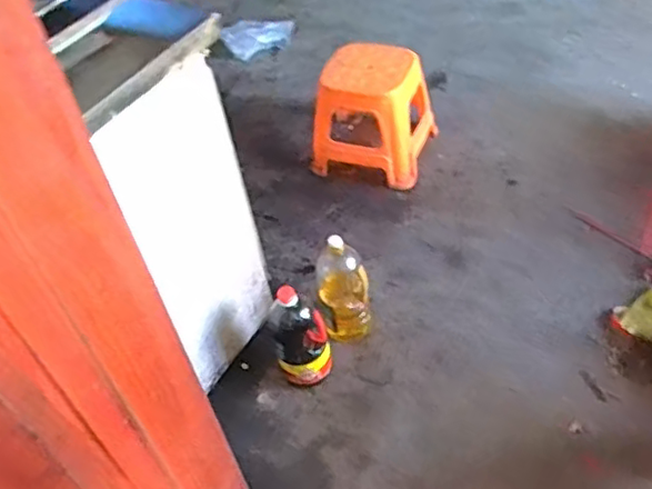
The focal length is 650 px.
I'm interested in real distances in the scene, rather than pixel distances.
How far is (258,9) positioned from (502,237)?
1506 mm

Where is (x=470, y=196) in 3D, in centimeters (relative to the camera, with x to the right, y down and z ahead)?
(40.4, -13.5, 178.6)

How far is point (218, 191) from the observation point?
1261 mm

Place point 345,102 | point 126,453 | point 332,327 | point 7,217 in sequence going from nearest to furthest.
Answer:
point 7,217 → point 126,453 → point 332,327 → point 345,102

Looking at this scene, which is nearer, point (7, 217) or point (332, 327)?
point (7, 217)

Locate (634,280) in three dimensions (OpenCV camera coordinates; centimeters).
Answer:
(73.8, 8.6, 150.6)

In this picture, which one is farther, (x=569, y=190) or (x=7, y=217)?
(x=569, y=190)

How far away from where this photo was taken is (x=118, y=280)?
0.671 m

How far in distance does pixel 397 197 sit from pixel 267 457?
31.62 inches

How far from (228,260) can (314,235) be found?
0.443m

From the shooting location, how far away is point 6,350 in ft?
1.918

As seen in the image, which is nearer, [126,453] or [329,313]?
[126,453]

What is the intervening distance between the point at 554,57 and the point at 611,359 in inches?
48.70

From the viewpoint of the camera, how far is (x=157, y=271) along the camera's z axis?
1205mm

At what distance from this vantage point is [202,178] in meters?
1.215

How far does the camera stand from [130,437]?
780 mm

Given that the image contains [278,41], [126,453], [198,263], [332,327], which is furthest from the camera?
[278,41]

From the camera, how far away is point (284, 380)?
141.9 cm

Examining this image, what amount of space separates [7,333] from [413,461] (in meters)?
0.879

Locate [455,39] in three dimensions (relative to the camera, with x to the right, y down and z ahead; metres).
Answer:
(0.481, -0.758, 2.365)

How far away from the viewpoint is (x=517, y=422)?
1216 mm

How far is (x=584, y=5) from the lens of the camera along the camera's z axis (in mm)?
2439

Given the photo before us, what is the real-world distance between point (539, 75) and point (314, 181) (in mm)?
876
